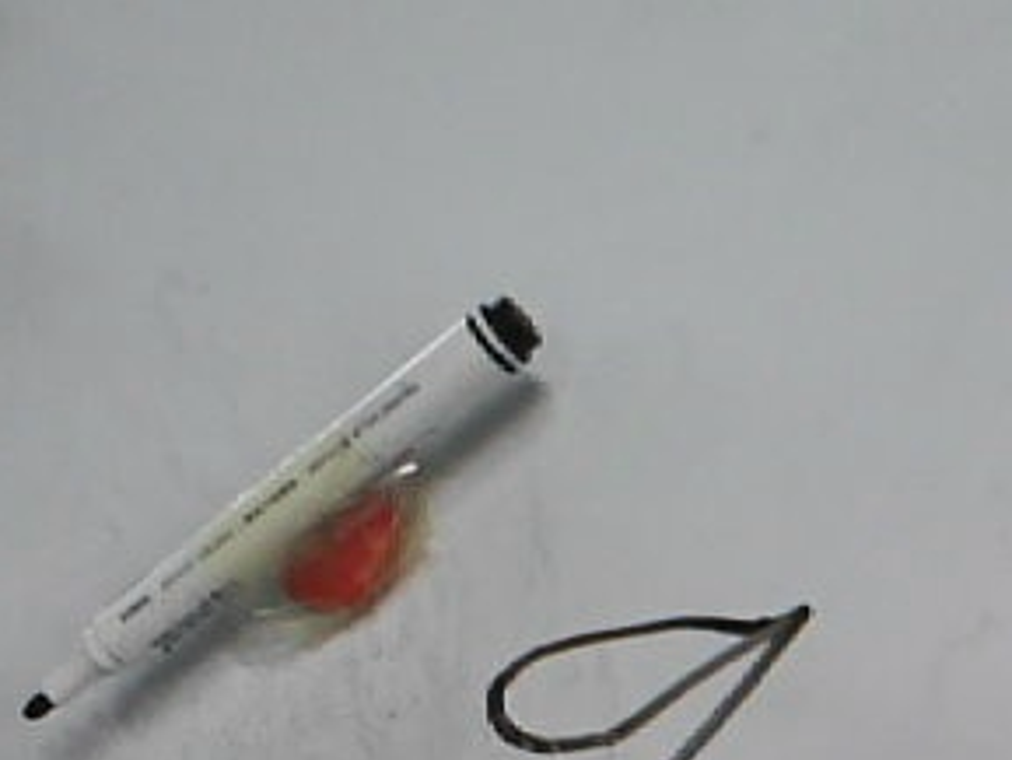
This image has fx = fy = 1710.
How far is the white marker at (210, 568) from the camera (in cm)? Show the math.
Actual span ≈ 14.1 cm
Edges: (25, 715), (528, 319)
Span in pixels = sqrt((528 - 25)^2 + (715 - 319)^2) = 640 px
Distance = focal length * actual span / span in pixels = 1710 * 14.1 / 640 = 37.7 cm
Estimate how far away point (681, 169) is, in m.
0.38
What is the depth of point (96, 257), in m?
0.45
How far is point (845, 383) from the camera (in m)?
0.34
